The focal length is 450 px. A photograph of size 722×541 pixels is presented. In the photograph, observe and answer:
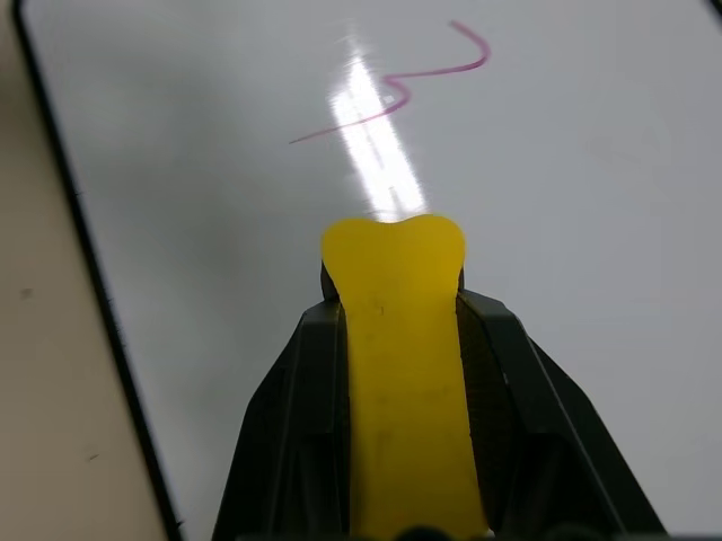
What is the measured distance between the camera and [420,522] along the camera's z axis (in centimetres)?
7.2

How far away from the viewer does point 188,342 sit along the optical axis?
12.4cm

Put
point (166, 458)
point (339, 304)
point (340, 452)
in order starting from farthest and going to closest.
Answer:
1. point (166, 458)
2. point (339, 304)
3. point (340, 452)

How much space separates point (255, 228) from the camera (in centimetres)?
13.0

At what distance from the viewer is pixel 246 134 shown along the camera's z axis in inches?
5.33

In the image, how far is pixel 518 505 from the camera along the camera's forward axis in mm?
64

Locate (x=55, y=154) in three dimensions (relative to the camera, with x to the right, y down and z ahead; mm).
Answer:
(-93, -36, 136)

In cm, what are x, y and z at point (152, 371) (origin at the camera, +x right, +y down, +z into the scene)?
(-5.7, 2.8, 12.4)

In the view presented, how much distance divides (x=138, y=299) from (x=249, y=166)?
51mm

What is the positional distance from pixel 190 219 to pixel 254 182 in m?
0.022

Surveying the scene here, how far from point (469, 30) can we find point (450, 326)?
10.1 centimetres

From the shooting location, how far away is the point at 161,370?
12.3 centimetres

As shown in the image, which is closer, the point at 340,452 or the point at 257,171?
the point at 340,452

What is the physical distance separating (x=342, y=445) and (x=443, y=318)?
0.036m

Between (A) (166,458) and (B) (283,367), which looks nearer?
(B) (283,367)

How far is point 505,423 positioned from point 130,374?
104 millimetres

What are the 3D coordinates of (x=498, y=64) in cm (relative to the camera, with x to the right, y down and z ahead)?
(4.4, -6.4, 13.7)

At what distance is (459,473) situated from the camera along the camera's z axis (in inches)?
2.97

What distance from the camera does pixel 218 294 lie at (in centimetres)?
12.6

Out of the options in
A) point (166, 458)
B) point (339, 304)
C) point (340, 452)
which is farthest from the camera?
point (166, 458)

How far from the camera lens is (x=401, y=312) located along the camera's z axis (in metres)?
0.091
